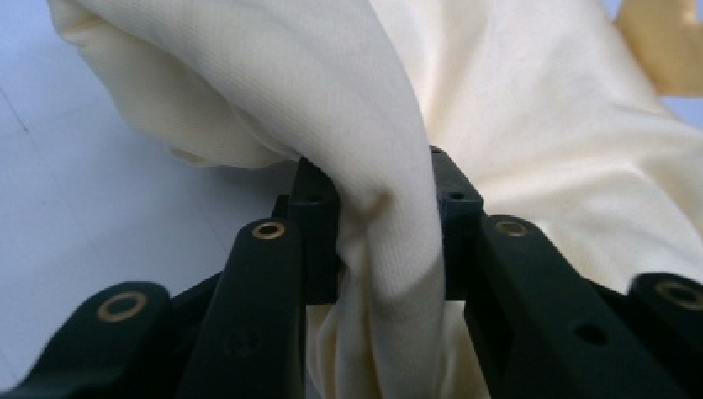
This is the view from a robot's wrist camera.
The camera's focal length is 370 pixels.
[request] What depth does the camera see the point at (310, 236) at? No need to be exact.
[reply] The point at (310, 236) sits about 9 cm away.
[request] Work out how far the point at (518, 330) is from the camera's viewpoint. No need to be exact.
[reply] Approximately 6 cm.
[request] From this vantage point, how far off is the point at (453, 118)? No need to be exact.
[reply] Maybe 10 cm.
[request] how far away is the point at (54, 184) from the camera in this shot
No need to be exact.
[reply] 10 cm.
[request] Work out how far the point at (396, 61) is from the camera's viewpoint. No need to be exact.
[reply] Estimated at 10 cm.
